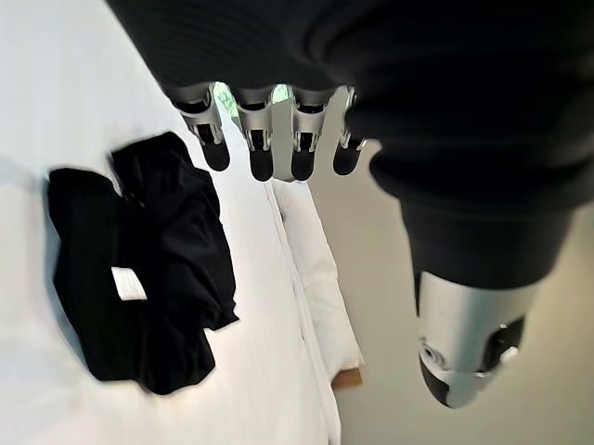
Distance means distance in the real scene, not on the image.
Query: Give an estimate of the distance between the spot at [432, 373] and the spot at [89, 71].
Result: 43.6 cm
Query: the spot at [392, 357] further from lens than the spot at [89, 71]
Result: yes
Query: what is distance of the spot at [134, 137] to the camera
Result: 37.7 cm
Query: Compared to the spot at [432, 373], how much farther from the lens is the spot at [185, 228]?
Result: 22.3 cm
